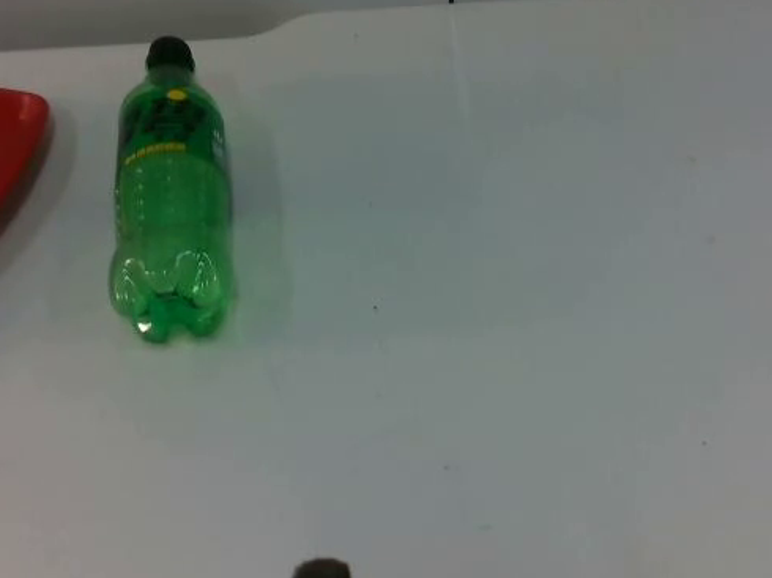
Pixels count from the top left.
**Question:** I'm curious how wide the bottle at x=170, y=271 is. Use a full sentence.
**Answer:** The breadth of the bottle at x=170, y=271 is about 61 millimeters.

